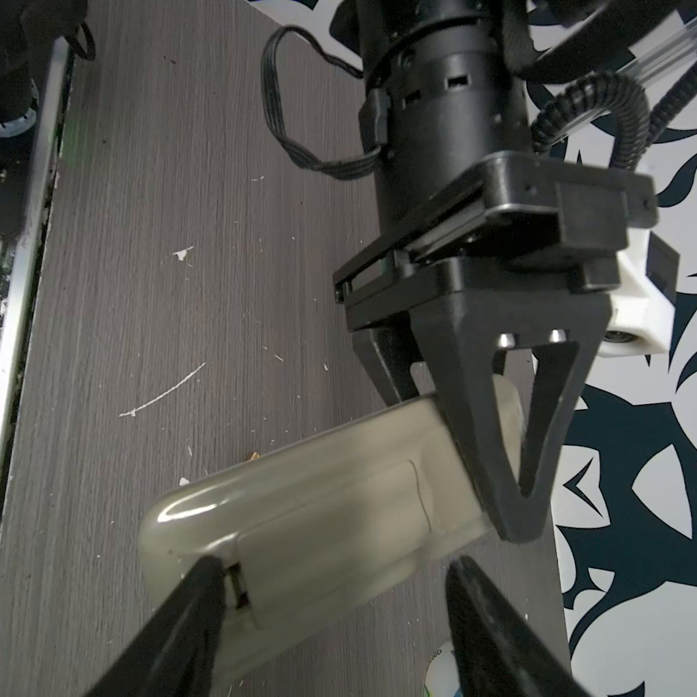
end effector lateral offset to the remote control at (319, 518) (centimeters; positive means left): 0.4
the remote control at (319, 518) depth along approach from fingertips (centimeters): 1.5
